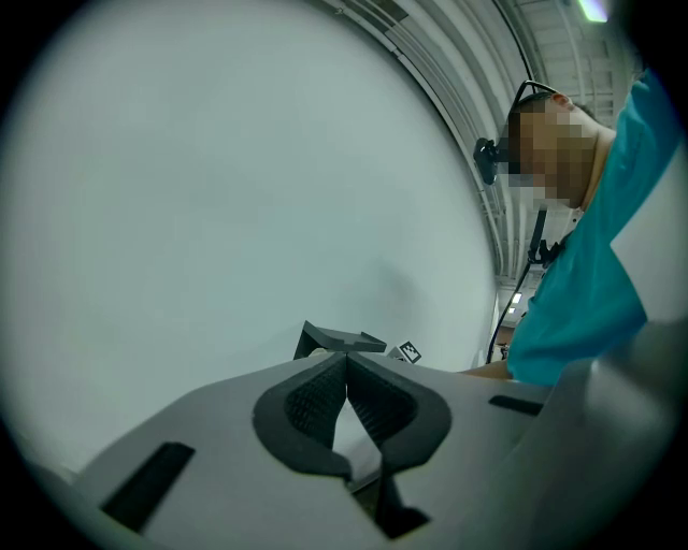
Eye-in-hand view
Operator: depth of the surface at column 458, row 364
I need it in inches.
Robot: 46.1 inches or so.
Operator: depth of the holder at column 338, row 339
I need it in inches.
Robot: 10.7 inches or so.
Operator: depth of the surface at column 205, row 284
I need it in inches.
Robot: 8.6 inches or so.
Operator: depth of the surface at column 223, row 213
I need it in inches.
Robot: 9.0 inches or so.
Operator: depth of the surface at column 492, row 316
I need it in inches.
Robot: 108.8 inches or so.
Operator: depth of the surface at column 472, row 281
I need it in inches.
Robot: 46.7 inches or so.
